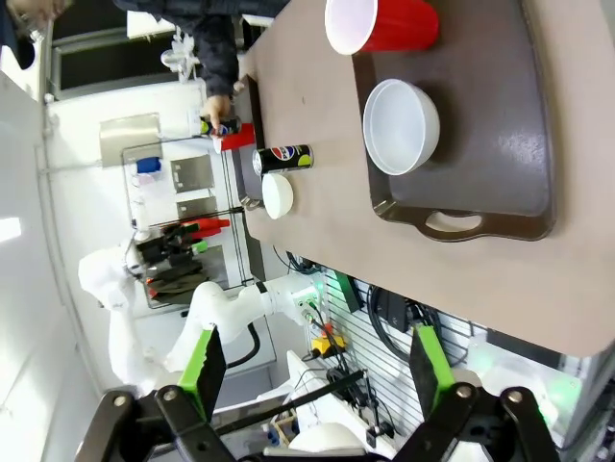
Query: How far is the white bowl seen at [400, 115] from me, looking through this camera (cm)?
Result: 42.4
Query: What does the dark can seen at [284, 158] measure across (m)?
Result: 0.048
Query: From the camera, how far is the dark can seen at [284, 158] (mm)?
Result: 672
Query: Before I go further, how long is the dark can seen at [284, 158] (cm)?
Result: 12.3
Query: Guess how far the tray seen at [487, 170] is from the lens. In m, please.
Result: 0.343
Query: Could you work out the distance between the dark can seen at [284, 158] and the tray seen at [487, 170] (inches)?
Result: 16.5
